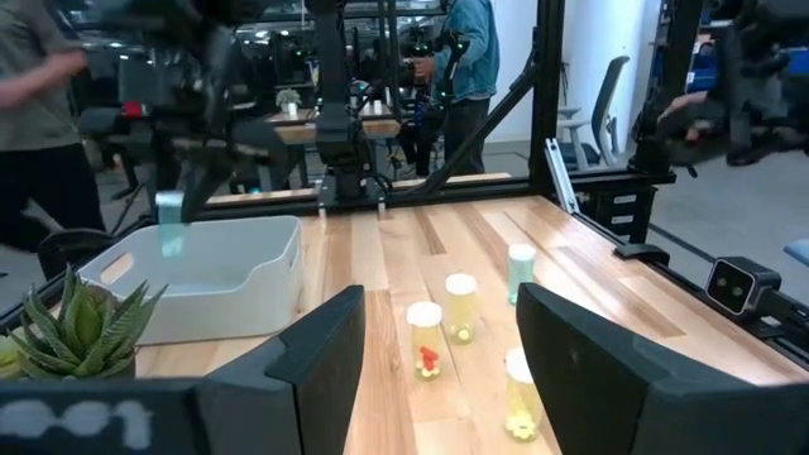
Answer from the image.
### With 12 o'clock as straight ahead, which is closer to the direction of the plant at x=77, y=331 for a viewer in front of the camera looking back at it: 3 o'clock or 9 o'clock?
3 o'clock

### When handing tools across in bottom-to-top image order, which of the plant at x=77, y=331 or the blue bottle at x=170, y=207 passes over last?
the blue bottle

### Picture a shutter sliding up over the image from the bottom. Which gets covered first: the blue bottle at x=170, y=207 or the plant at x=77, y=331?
the plant

